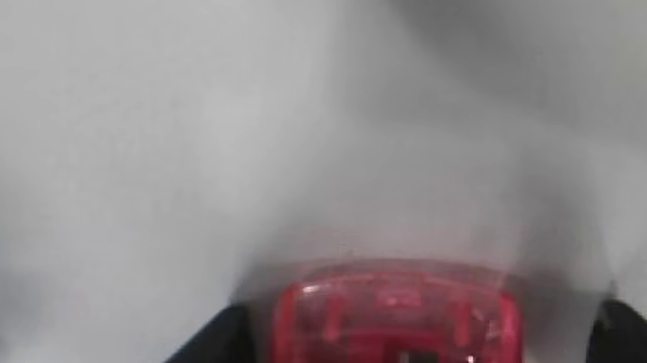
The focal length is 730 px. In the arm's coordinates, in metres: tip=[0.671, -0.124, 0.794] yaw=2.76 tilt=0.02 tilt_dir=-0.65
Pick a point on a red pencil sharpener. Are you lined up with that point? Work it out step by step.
Red pencil sharpener: at (396, 360)
Spot straight below the gripper: (416, 324)
Error right in the image ≈ -0.003 m
Error up in the image ≈ 0.006 m, ignoring height (the point only appears below the landing spot because of the viewpoint)
Image right, in the arm's axes = (cos(yaw), sin(yaw)) = (cos(2.76), sin(2.76)) = (-0.928, 0.372)
Image up, in the arm's axes = (-sin(yaw), cos(yaw)) = (-0.372, -0.928)
Move = error right × image right + error up × image up = -0.003 × (-0.928, 0.372) + 0.006 × (-0.372, -0.928) = (0.001, -0.007) m
Target = tip + move = (0.671, -0.124) + (0.001, -0.007) = (0.672, -0.131) m
Length of the move = √(0.001² + (-0.007)²) = 0.007 m
Lined up (within 0.02 m)? 0.007 < 0.02, so yes
